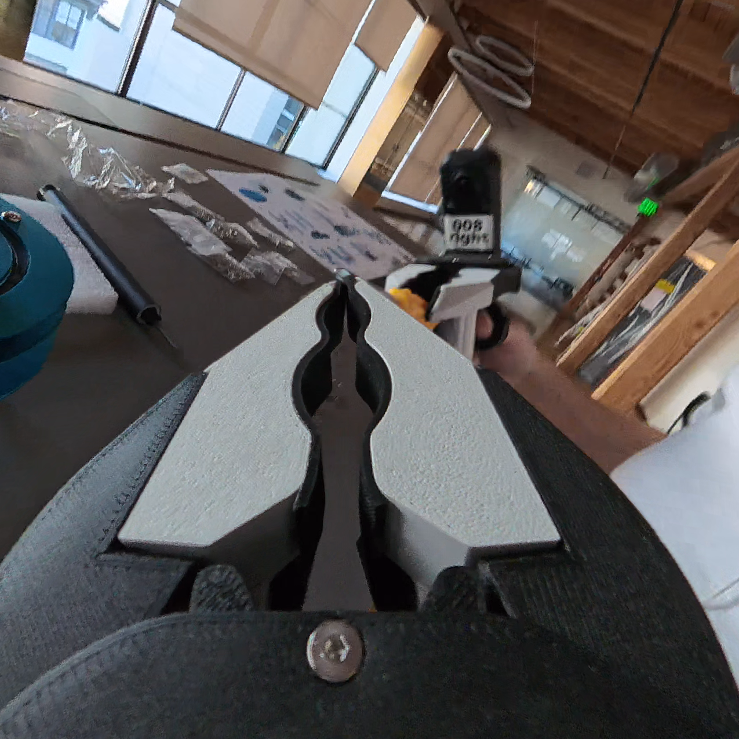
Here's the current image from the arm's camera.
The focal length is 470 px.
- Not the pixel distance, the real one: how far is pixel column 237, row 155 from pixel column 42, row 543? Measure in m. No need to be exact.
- ~0.91m
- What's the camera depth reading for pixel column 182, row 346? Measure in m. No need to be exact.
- Looks like 0.30m.
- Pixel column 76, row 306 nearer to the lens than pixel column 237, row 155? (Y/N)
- Y
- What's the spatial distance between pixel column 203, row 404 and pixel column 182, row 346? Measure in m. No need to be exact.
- 0.23m or so.
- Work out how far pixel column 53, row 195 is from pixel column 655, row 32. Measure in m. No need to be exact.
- I get 5.50m.
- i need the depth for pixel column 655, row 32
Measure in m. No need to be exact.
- Around 4.06m.
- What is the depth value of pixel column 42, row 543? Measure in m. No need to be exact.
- It's 0.07m away.
